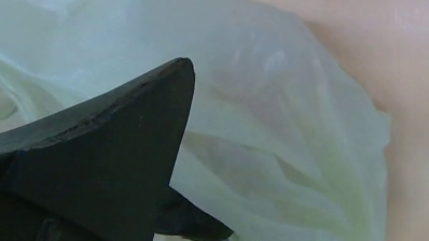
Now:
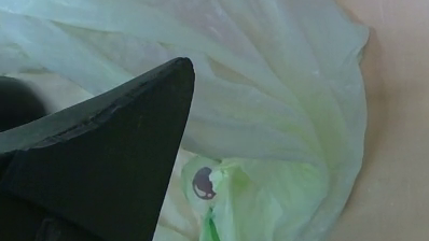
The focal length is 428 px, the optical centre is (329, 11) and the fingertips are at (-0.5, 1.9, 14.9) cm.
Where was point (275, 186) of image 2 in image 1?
out of view
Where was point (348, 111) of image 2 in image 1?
[374, 198]
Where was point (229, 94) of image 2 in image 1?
[294, 200]
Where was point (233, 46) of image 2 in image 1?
[293, 142]
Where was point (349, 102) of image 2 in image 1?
[375, 192]
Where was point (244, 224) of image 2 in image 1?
out of view
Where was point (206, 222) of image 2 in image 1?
out of view
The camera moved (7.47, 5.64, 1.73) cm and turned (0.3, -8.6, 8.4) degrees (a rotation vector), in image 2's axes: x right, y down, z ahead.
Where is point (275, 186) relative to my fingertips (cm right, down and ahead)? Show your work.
Same point in image 1: out of view, so can't triangulate
Depth: about 24.4 cm
Right of the camera = (x - centre x) * depth / focal length = (275 - 329) * 24.4 / 428 = -3.1 cm
Down from the camera = (y - centre y) * depth / focal length = (186 - 11) * 24.4 / 428 = 10.0 cm
From the fingertips = (right, down, depth) - fingertips = (-3.1, 10.0, 24.4) - (-0.5, 1.9, 14.9) = (-2.6, 8.1, 9.5) cm
If I closed now, would that point be between the fingertips? no
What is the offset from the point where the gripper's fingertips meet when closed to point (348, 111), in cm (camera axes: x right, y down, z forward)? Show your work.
Same point in image 1: (374, 198)
Lens distortion: small
With the camera's turn undone = (374, 198) rotated by (-0.3, 8.6, -8.4) degrees = (469, 193)
Shift in x = 469 - 348 = 121 px
Pixels from centre = 469 - 329 = 140 px
Depth = (focal length * move right - pixels from centre * move ahead) / shift = (428 * 7.47 - 140 * 1.73) / 121 = (3197.16 - 242.2) / 121 = 2954.96 / 121 = 24.4 cm
Right of the camera = (x - centre x) * depth / focal length = (348 - 329) * 24.4 / 428 = 1.1 cm
Down from the camera = (y - centre y) * depth / focal length = (111 - 11) * 24.4 / 428 = 5.7 cm
From the fingertips = (right, down, depth) - fingertips = (1.1, 5.7, 24.4) - (-0.5, 1.9, 14.9) = (1.6, 3.8, 9.5) cm
If I closed now, would that point be between the fingertips? no
